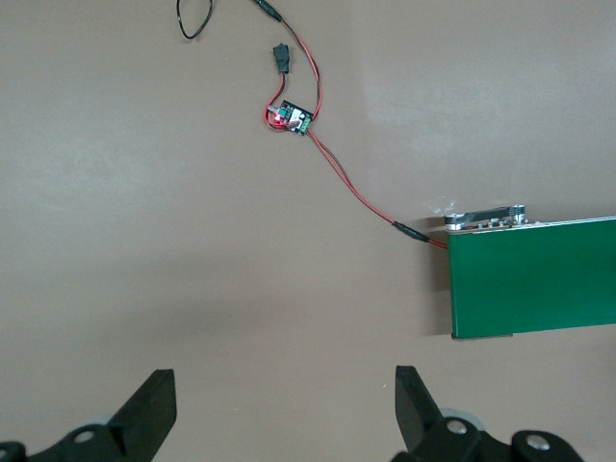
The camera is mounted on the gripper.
How far should the end effector advance along its axis to be level with the small board @ (289, 117)? ~39.6 centimetres
